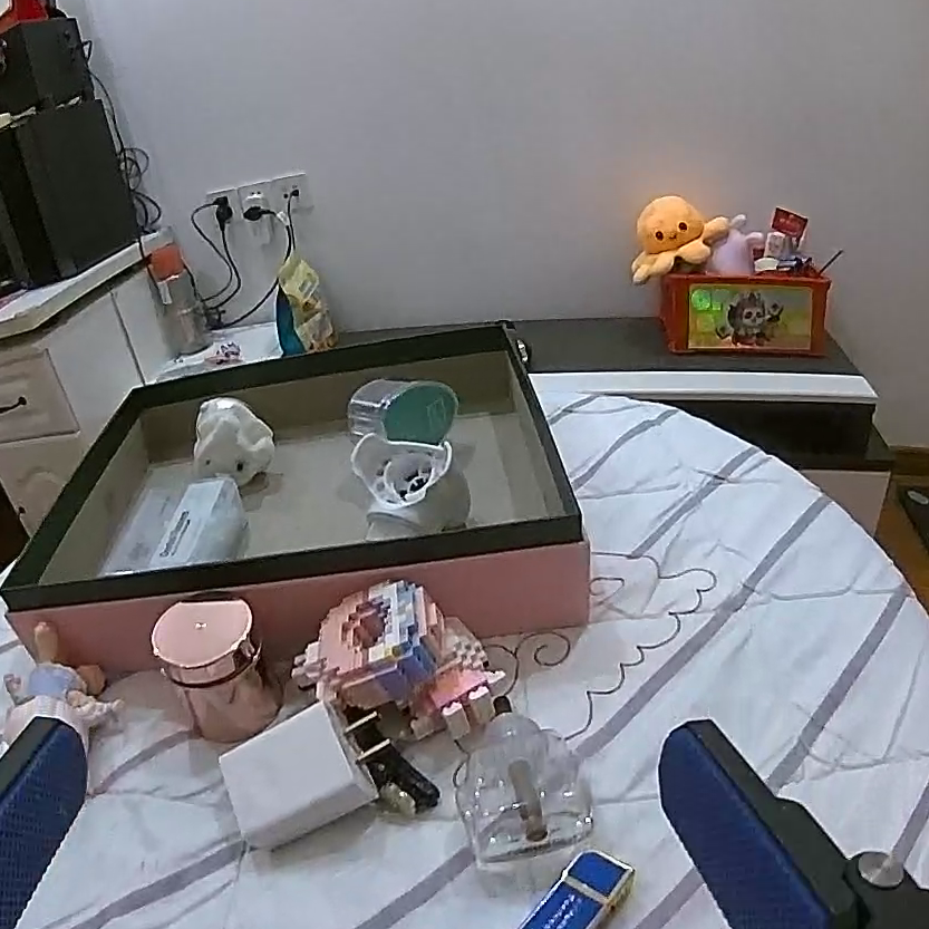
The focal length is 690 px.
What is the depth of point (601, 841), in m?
0.214
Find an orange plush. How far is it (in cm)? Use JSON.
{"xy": [675, 232], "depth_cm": 108.7}
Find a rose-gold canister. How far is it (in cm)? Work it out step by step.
Location: (211, 650)
Edges: (173, 684), (261, 655)
Size in pixels = sqrt((261 - 173)^2 + (684 - 655)^2) = 93 px
Real size: about 3.8 cm
Depth = focal length * real size / size in pixels = 690 * 3.8 / 93 = 28.2 cm
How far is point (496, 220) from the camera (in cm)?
132.1
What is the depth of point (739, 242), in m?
1.056
